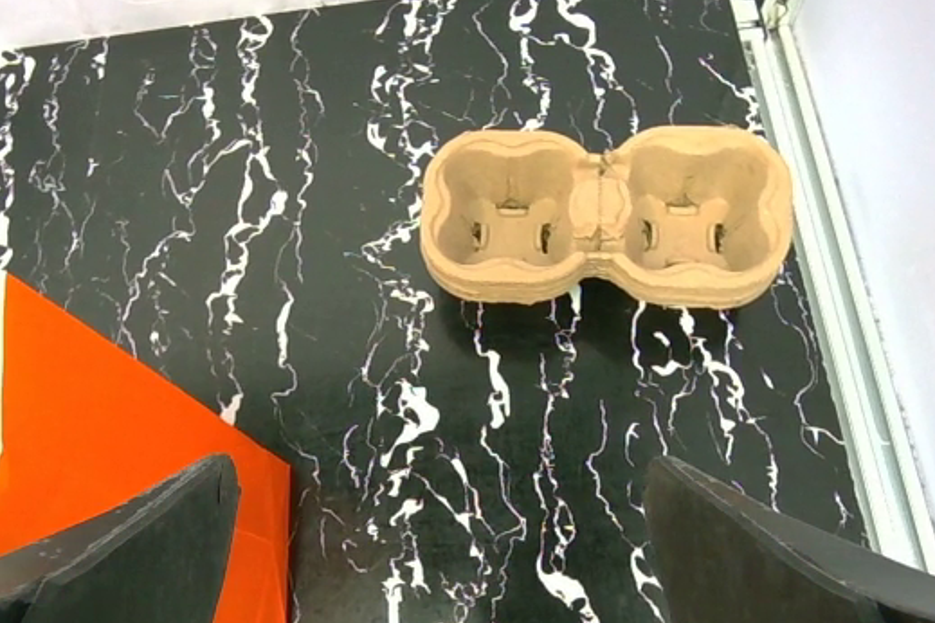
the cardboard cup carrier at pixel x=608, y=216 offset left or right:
9.7 cm to the right
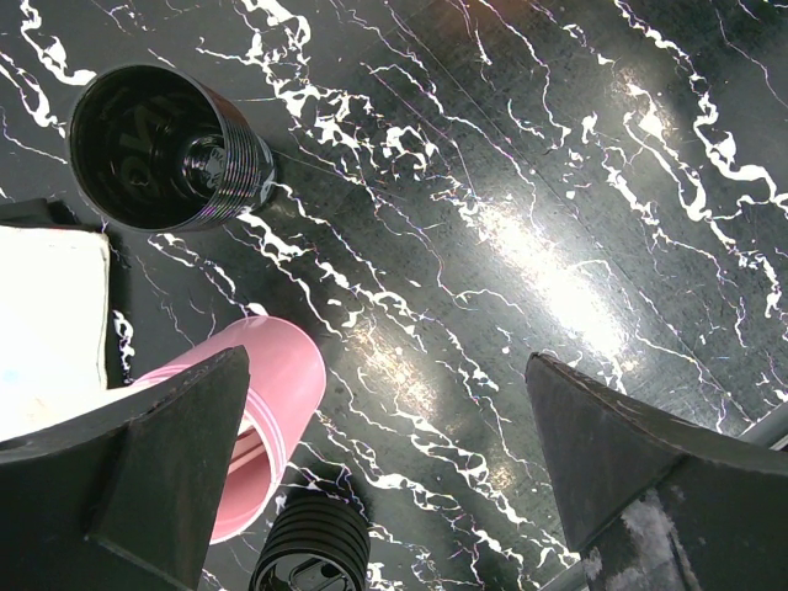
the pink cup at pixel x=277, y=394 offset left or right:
7.3 cm to the left
